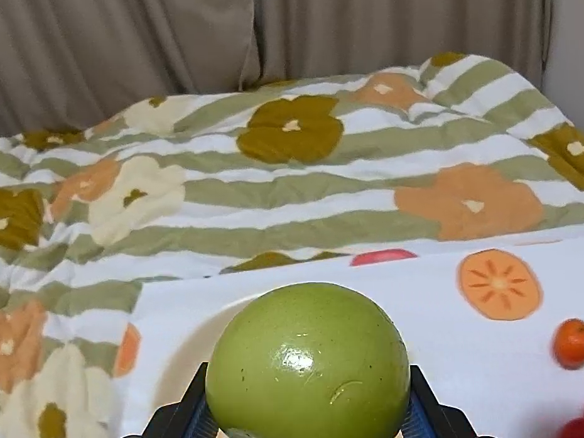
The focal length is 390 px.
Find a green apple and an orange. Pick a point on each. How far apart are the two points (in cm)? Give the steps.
Green apple: at (308, 377), depth: about 8.2 cm
Orange: at (500, 284), depth: about 32.6 cm
Offset in the image plane: about 17.5 cm
Depth offset = 32.6 - 8.2 = 24.4 cm
Total distance = sqrt(offset in the image plane^2 + depth offset^2) = sqrt(17.5^2 + 24.4^2) = 30.0 cm
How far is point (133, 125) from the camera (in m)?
1.079
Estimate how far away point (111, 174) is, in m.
0.846
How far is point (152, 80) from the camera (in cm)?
106.7
